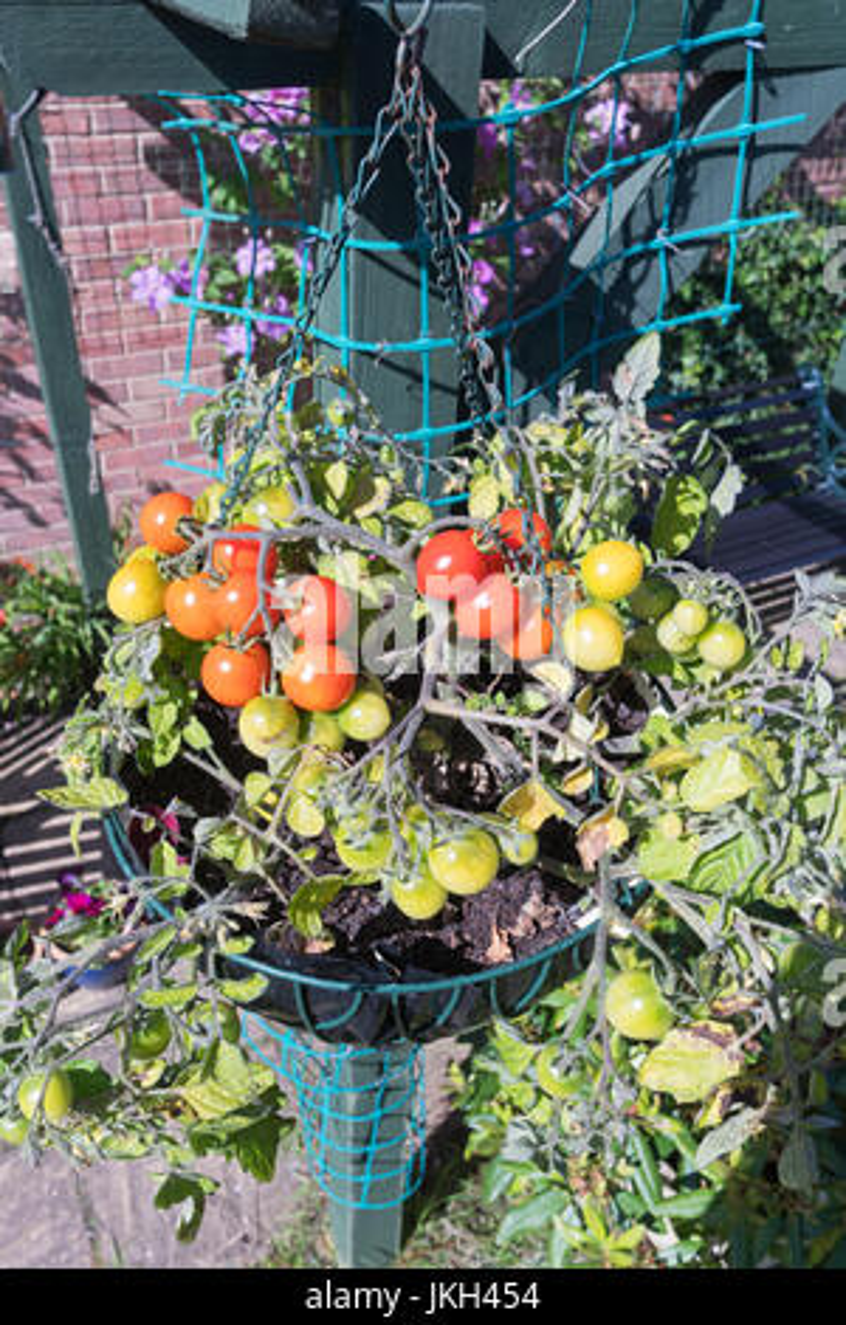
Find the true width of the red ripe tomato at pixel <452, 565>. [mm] 43
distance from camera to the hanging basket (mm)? 927
